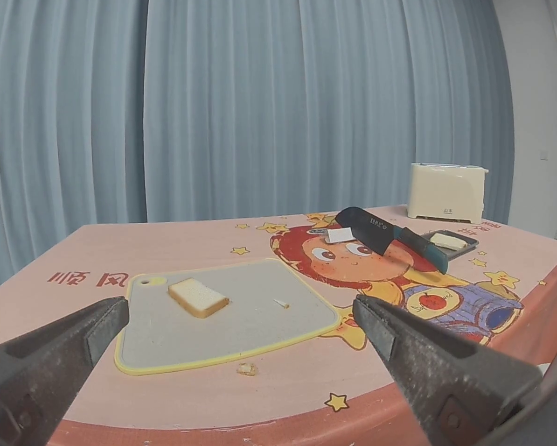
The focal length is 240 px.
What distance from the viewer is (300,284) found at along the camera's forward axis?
14.82 inches

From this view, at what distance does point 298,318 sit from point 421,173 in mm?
607

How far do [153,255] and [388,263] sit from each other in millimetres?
446

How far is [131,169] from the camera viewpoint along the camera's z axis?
3.220ft

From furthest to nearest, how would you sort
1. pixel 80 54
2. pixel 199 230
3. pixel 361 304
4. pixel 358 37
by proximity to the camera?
1. pixel 358 37
2. pixel 80 54
3. pixel 199 230
4. pixel 361 304

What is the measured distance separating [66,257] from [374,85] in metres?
1.612

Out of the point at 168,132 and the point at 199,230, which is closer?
the point at 199,230

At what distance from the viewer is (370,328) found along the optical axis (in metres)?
0.094

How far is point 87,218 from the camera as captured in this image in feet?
3.222

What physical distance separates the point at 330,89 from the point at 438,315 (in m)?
1.232

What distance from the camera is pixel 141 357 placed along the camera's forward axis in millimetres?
209

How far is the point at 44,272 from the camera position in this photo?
0.311 meters

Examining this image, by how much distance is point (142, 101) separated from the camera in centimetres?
91.5

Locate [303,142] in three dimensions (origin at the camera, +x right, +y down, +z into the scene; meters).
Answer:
(0.139, -0.410, 1.220)

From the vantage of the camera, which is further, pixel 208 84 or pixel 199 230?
pixel 208 84

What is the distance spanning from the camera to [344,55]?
45.86 inches

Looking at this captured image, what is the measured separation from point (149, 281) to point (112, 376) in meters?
0.180

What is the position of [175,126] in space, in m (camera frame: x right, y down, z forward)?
(-0.478, -0.447, 1.014)

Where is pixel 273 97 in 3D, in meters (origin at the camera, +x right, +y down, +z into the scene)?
(-0.011, -0.607, 1.100)

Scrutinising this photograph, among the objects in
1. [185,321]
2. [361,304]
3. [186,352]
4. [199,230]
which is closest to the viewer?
[361,304]

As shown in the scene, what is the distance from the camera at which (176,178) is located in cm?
108.2

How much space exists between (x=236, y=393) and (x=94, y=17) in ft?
4.859

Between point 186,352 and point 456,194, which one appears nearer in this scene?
point 186,352
